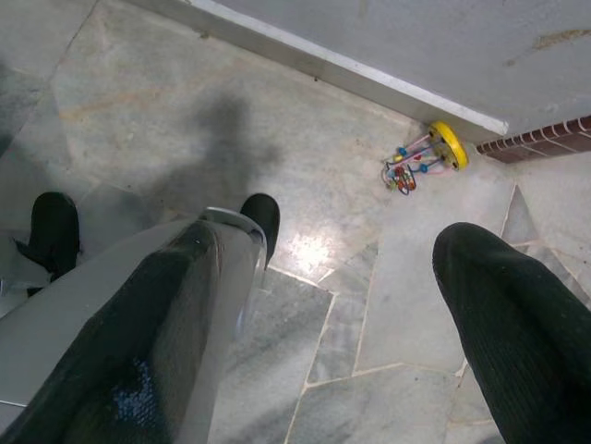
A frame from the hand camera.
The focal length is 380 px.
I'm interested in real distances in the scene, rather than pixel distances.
| est. distance the spot at pixel (563, 67) to the spot at pixel (104, 50) | 0.640 m |
| depth at the yellow disc | 0.553 m |
| the spot at pixel (536, 174) distance from lens | 0.646 m |
